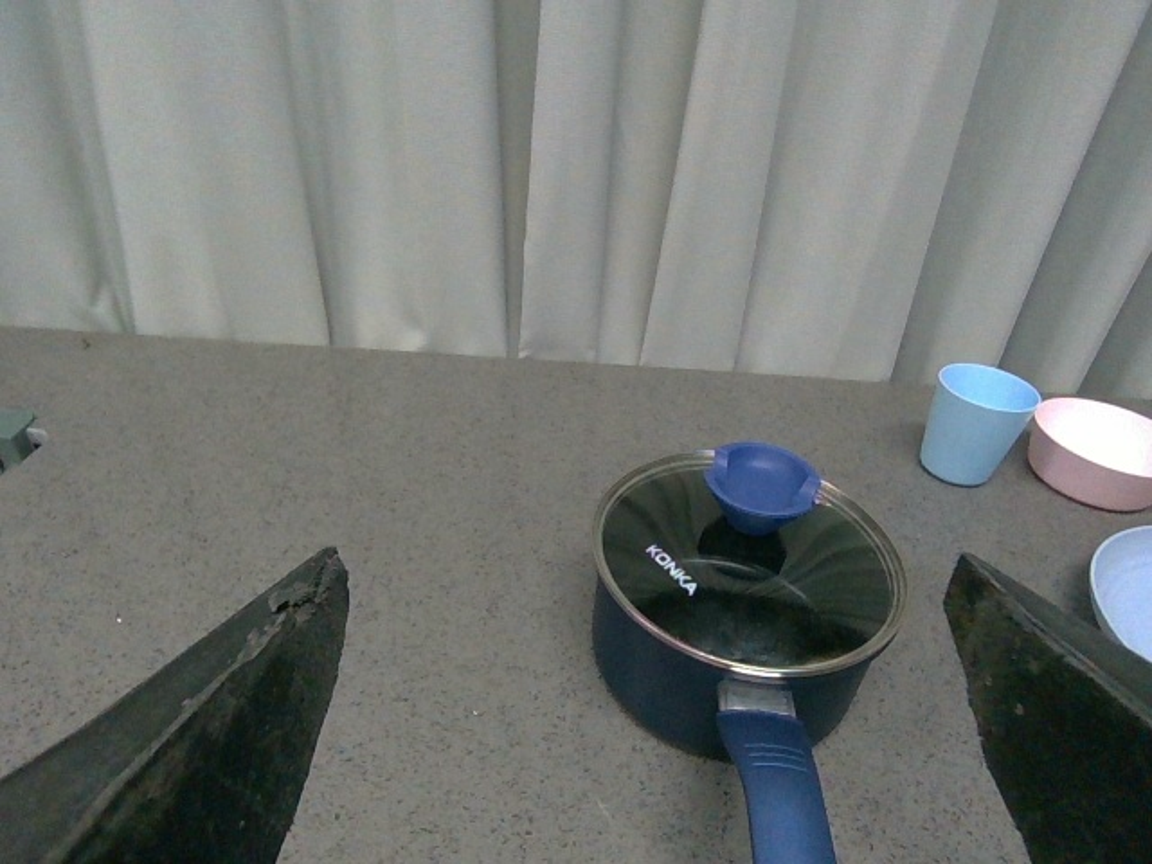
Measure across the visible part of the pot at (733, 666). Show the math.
Physical size ≈ 14.8 cm
Edges: (594, 653), (879, 653)
Apparent size = 879 − 594 = 285 px
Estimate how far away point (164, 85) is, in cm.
60.0
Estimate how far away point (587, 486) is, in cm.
56.5
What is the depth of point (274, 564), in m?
0.472
